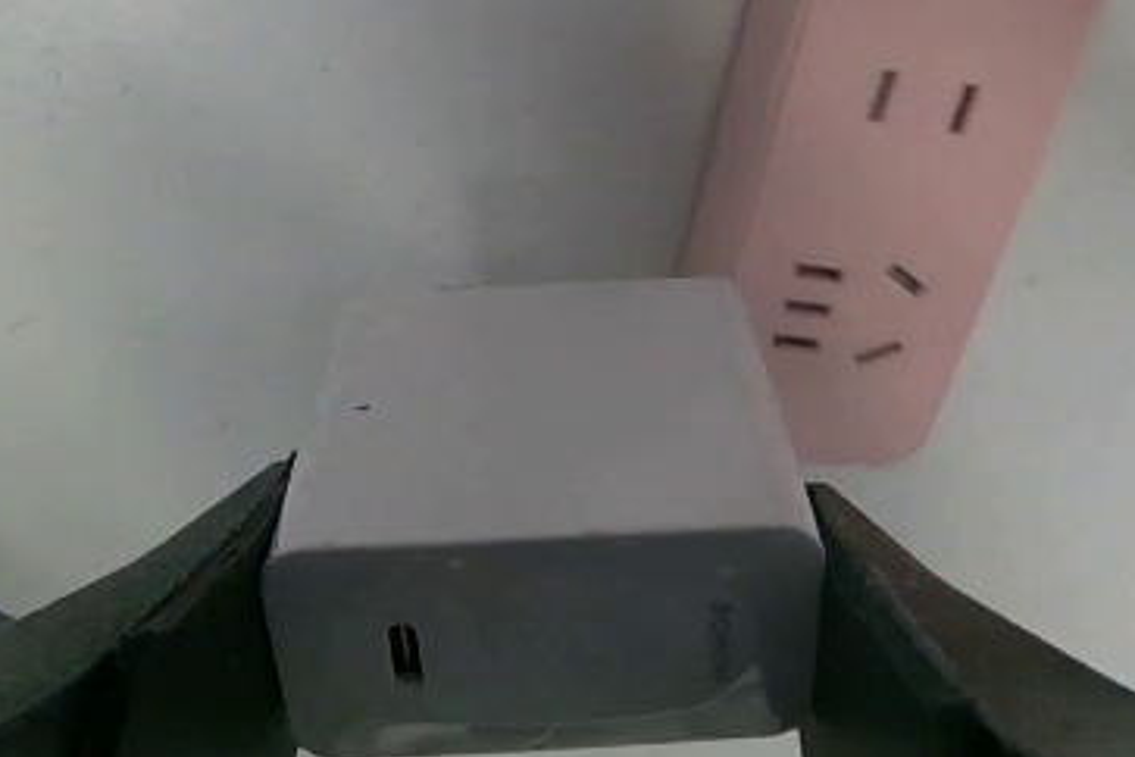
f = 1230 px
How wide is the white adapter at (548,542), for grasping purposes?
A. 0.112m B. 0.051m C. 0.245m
B.
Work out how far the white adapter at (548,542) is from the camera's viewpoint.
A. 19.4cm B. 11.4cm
B.
